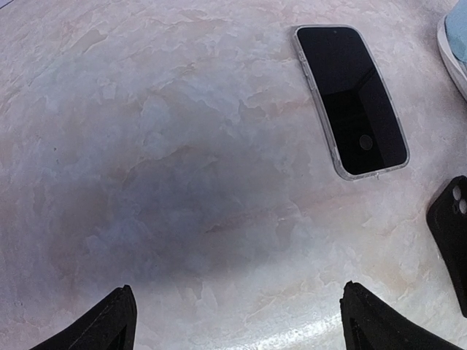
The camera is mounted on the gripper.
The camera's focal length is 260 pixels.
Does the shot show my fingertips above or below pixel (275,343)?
above

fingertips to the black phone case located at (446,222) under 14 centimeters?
no

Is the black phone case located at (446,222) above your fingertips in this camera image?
yes

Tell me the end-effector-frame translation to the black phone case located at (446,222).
right by 20.3 centimeters, down by 3.4 centimeters and forward by 8.3 centimeters

